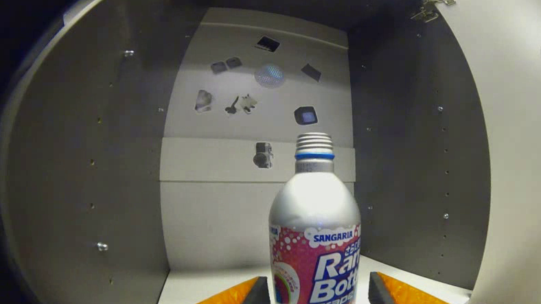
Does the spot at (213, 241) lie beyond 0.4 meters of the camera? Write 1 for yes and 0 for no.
0

